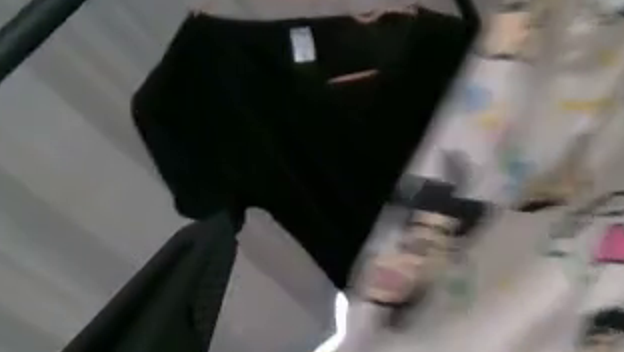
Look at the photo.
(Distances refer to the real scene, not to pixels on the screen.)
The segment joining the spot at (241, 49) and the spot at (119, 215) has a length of 0.535 m.
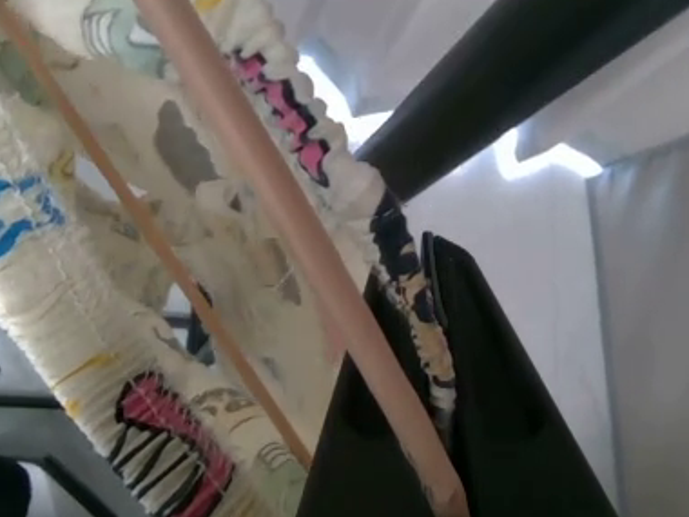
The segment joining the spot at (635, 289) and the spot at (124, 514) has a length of 1.077 m.
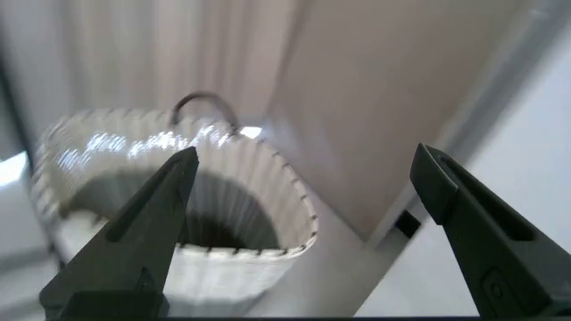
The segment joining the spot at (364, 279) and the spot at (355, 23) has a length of 0.933 m.
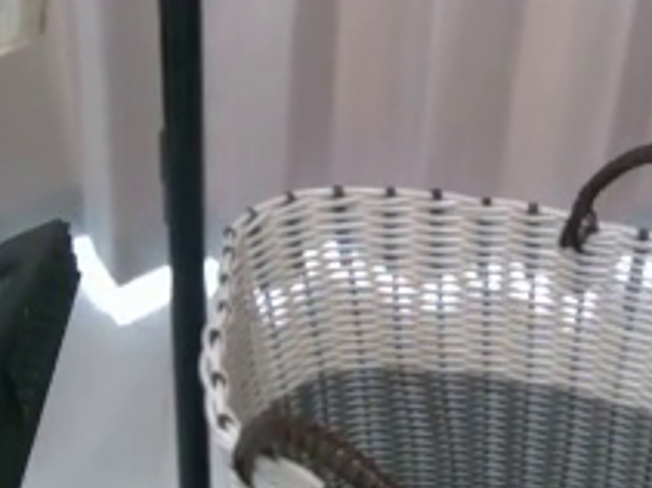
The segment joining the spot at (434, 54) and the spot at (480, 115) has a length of 0.103 m.
